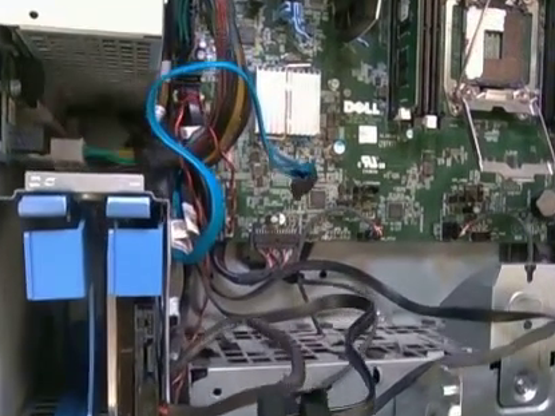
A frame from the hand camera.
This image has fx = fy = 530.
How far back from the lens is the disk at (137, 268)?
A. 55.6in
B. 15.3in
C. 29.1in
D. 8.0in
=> D
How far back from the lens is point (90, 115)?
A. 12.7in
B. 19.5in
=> A
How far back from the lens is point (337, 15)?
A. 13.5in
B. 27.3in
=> A
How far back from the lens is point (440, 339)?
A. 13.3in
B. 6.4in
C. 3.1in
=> A
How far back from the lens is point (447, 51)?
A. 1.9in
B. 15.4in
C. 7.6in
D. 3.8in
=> B
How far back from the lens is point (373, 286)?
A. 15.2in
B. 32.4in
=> A
